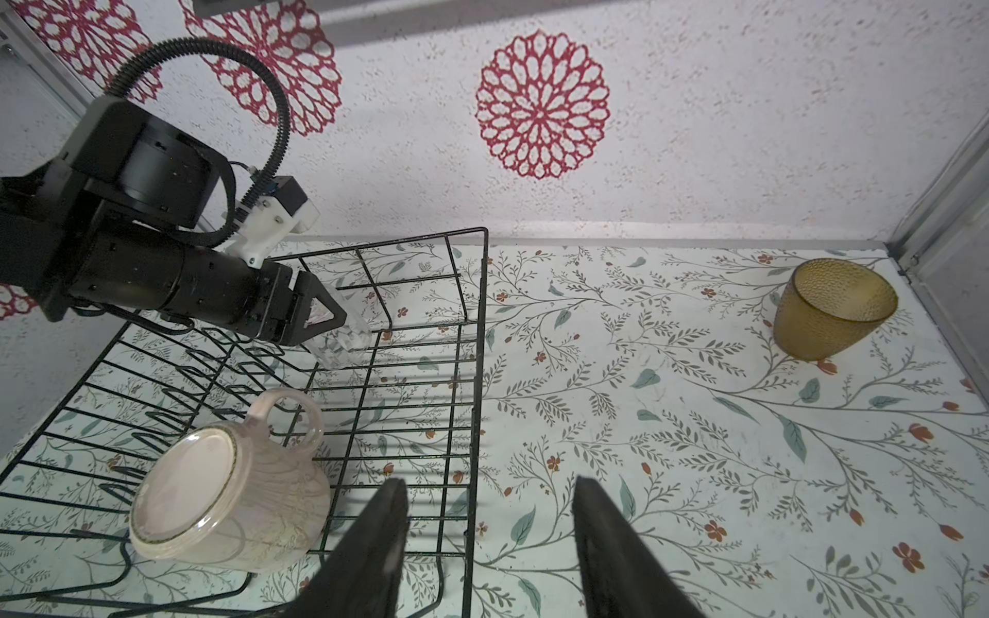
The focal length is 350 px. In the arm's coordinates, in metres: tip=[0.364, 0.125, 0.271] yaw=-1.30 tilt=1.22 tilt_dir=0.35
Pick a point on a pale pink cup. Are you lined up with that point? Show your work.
Pale pink cup: pixel (229, 502)
Going straight down, the gripper lands at: (552, 592)
Error right in the image ~ -0.202 m
Error up in the image ~ 0.039 m
Image right, in the arm's axes = (cos(yaw), sin(yaw)) = (cos(-1.30), sin(-1.30)) = (0.267, -0.964)
Image up, in the arm's axes = (-sin(yaw), cos(yaw)) = (0.964, 0.267)
Move = error right * image right + error up * image up = -0.202 * (0.267, -0.964) + 0.039 * (0.964, 0.267) = (-0.016, 0.205) m
Target = tip + move = (0.364, 0.125) + (-0.016, 0.205) = (0.348, 0.330) m
Distance to move = sqrt((-0.016)**2 + 0.205**2) = 0.206 m
Lined up (within 0.02 m)? 0.206 >= 0.02, so no
